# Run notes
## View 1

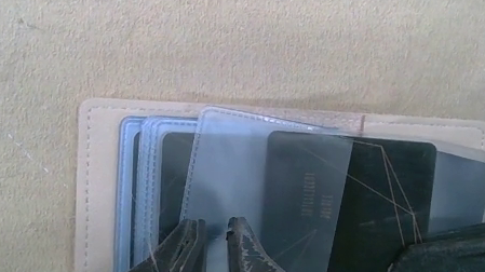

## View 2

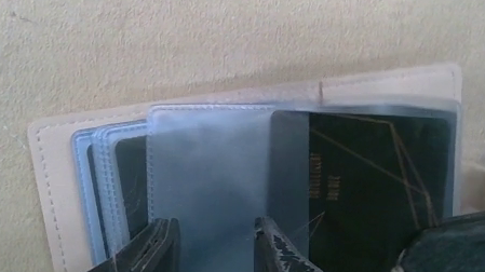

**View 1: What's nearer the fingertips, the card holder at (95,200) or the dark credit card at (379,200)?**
The card holder.

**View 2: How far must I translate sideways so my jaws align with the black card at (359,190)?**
Right 0.047 meters.

